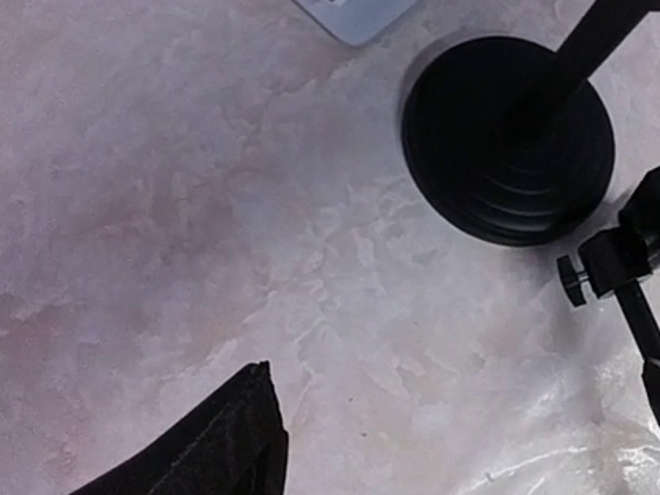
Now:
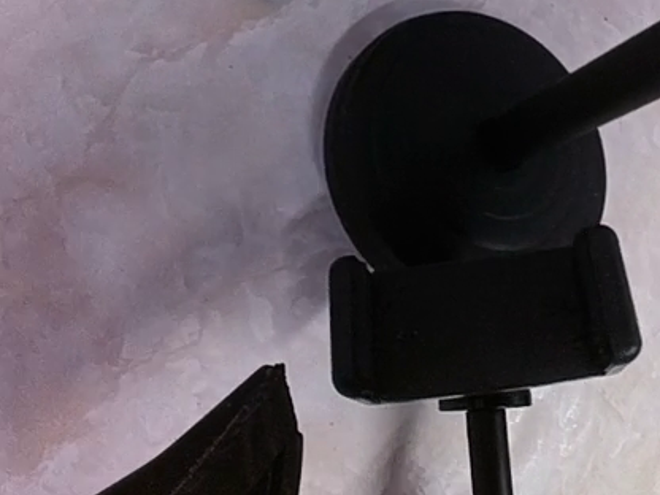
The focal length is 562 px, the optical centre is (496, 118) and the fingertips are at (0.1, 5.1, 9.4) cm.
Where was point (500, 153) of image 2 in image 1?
[523, 127]
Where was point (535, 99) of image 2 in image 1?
[535, 84]
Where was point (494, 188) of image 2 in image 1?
[524, 153]
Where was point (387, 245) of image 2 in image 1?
[451, 198]
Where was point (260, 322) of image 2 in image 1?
[364, 254]
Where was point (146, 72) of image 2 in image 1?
[277, 100]
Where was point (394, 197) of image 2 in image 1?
[451, 164]
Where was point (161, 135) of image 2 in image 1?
[290, 138]
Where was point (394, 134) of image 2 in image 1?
[447, 123]
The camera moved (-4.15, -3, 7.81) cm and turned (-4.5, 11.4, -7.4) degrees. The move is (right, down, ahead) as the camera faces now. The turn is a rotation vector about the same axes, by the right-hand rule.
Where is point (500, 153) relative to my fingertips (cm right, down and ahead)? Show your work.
In image 1: (523, 127)
Lens distortion: small
With the camera's turn undone = (523, 127) rotated by (4.5, -11.4, 7.4) degrees = (412, 79)
Parallax in x = 412 - 500 = -88 px
Pixels from centre = 412 - 496 = -84 px
Depth = (focal length * move right - pixels from centre * move ahead) / parallax = (562 * (-4.15) - (-84) * 7.81) / (-88) = (-2332.3 - (-656.04)) / (-88) = -1676.26 / (-88) = 19.0 cm
Right of the camera = (x - centre x) * depth / focal length = (500 - 496) * 19.0 / 562 = 0.1 cm
Down from the camera = (y - centre y) * depth / focal length = (153 - 118) * 19.0 / 562 = 1.2 cm
From the fingertips = (right, down, depth) - fingertips = (0.1, 1.2, 19.0) - (0.1, 5.1, 9.4) = (0.0, -3.9, 9.6) cm
Would closing now pinch that exact spot? no
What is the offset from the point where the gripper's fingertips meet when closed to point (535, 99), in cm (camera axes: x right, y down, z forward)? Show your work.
In image 1: (535, 84)
Lens distortion: small
With the camera's turn undone = (535, 84) rotated by (4.5, -11.4, 7.4) degrees = (430, 37)
Parallax in x = 430 - 535 = -105 px
Pixels from centre = 430 - 496 = -66 px
Depth = (focal length * move right - pixels from centre * move ahead) / parallax = (562 * (-4.15) - (-66) * 7.81) / (-105) = (-2332.3 - (-515.46)) / (-105) = -1816.84 / (-105) = 17.3 cm
Right of the camera = (x - centre x) * depth / focal length = (535 - 496) * 17.3 / 562 = 1.2 cm
Down from the camera = (y - centre y) * depth / focal length = (99 - 118) * 17.3 / 562 = -0.6 cm
From the fingertips = (right, down, depth) - fingertips = (1.2, -0.6, 17.3) - (0.1, 5.1, 9.4) = (1.1, -5.7, 7.9) cm
Would closing now pinch that exact spot? no
